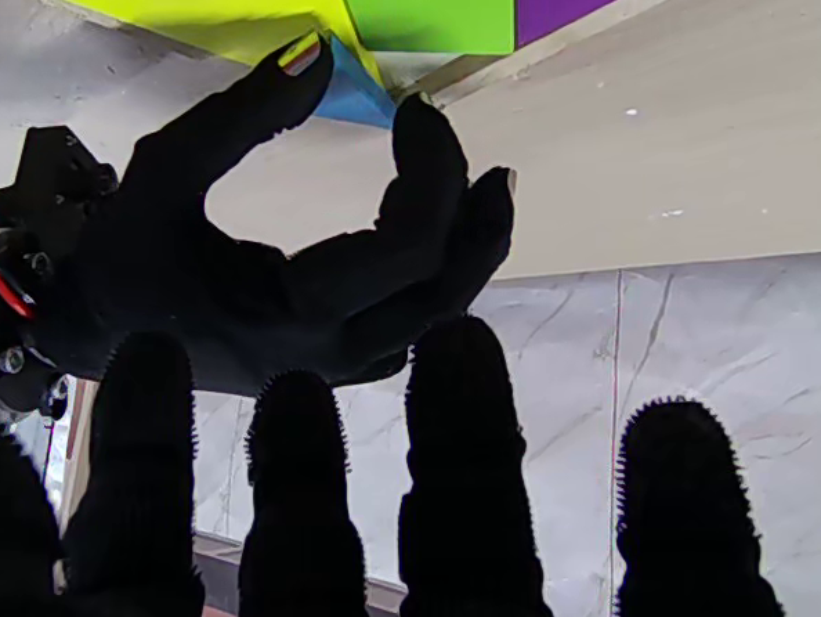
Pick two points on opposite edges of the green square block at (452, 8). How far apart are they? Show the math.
Real span ≈ 4.8 cm
Endpoints: (354, 17), (513, 4)
Span in the image = √((513 − 354)² + (17 − 4)²) = 160 px
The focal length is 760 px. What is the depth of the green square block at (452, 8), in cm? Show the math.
Depth = focal length × real span ÷ span in the image = 760 × 4.8 ÷ 160 = 22.8 cm
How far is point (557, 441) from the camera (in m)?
0.605
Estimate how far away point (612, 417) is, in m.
0.577
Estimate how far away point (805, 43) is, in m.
0.241
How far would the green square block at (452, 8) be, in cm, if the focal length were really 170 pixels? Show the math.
Depth = focal length × real span ÷ span in the image = 170 × 4.8 ÷ 160 = 5.1 cm
